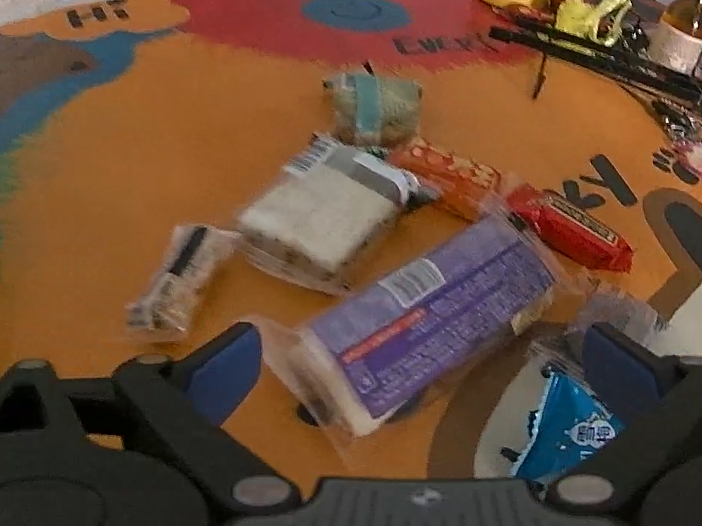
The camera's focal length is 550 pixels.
If the small bottle @ 678,42 were nudged slightly to the right in the image, would the gap between it and the purple snack pack in the photo shrink?
Answer:
no
A tight bounding box around the small bottle @ 678,42 must grow to also include the purple snack pack. Which side edge has to be pushed outward, the left or right one?
Answer:
left
If a photographer sorted just the small bottle @ 678,42 and the purple snack pack into near and far layers, would the small bottle @ 678,42 go in the foreground or the background?
Answer:
the background
For the small bottle @ 678,42 and the purple snack pack to be equally far from the camera by moving only the purple snack pack, should the purple snack pack go toward the camera or away from the camera?
Answer:
away from the camera
Scanning the photo from top to bottom, do you reach the small bottle @ 678,42 before the purple snack pack?
Answer:
yes
